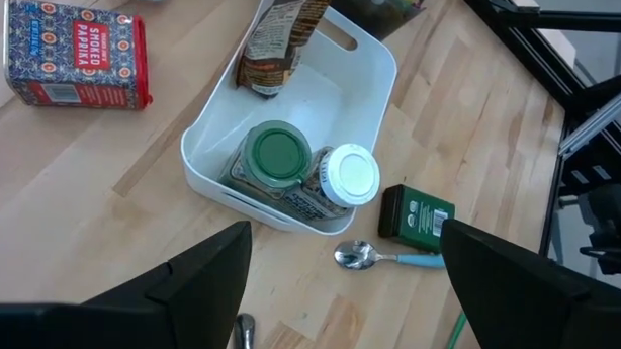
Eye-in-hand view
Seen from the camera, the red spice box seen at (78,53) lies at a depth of 0.23 m.
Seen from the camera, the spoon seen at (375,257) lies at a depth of 0.34 m.
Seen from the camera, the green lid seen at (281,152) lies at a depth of 0.21 m.
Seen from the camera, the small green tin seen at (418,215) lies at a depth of 0.35 m.
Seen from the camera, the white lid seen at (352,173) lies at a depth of 0.23 m.
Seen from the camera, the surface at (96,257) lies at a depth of 0.25 m.
